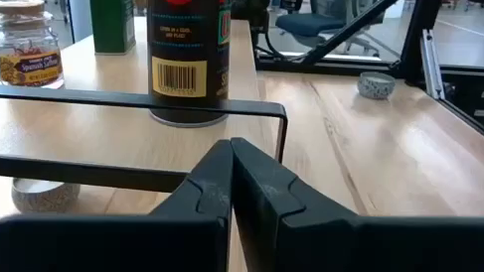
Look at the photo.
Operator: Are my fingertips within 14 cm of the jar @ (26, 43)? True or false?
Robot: False
